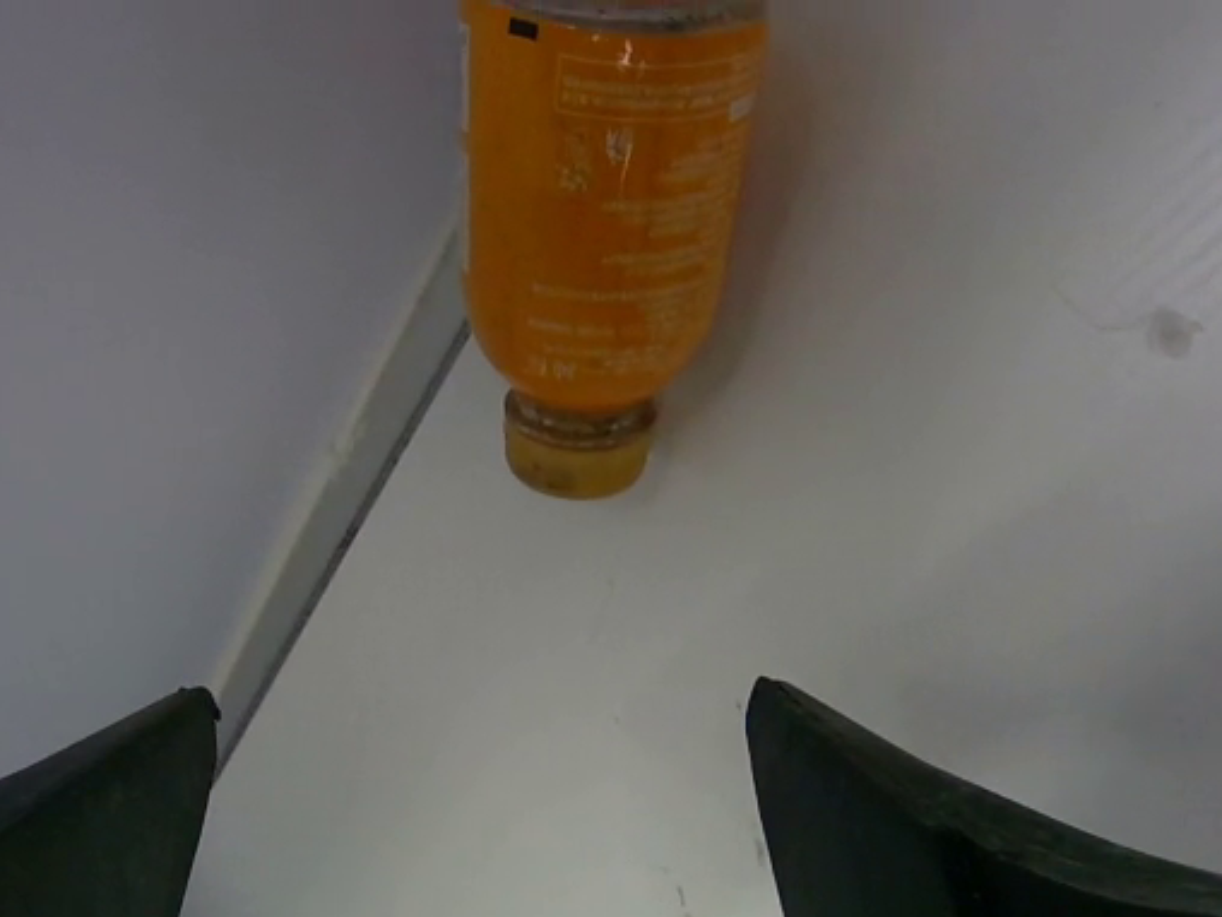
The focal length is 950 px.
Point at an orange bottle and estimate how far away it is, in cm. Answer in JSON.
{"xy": [602, 107], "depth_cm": 18.1}
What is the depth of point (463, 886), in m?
0.398
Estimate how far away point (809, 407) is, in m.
0.240
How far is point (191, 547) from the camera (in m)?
0.391
